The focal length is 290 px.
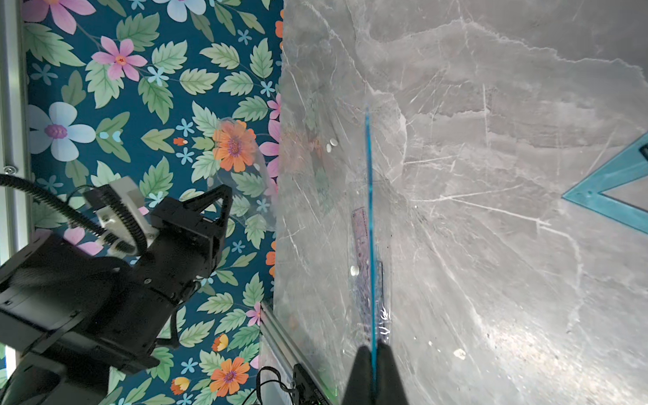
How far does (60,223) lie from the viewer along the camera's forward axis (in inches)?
22.88

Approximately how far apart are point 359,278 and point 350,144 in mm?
172

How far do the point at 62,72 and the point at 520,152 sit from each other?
68.1cm

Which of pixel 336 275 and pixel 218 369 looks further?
pixel 218 369

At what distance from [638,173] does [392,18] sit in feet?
0.909

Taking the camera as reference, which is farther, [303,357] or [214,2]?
[214,2]

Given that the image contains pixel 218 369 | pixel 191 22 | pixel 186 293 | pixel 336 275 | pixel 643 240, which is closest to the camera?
pixel 643 240

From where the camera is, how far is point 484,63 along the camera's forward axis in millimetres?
230

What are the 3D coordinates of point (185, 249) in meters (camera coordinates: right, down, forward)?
(-0.147, 0.047, 0.346)

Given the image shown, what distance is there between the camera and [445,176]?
26.9 centimetres

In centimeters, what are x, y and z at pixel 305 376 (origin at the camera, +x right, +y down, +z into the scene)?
(-2.7, 28.7, 53.8)

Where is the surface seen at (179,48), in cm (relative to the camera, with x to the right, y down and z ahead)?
(-27.2, -27.9, 60.3)

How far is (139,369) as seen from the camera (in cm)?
30.3

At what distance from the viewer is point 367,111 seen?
37.2 cm

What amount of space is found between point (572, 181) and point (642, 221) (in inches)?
1.67

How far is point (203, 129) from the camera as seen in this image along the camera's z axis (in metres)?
0.650

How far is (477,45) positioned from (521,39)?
0.126 ft

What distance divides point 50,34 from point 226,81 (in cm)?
25.8

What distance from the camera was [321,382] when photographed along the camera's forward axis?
0.499 meters

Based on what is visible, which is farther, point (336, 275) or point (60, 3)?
point (60, 3)

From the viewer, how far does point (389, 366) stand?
8.0cm

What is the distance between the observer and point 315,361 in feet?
1.702

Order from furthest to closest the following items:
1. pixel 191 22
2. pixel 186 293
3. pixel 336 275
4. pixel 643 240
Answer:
1. pixel 191 22
2. pixel 336 275
3. pixel 186 293
4. pixel 643 240
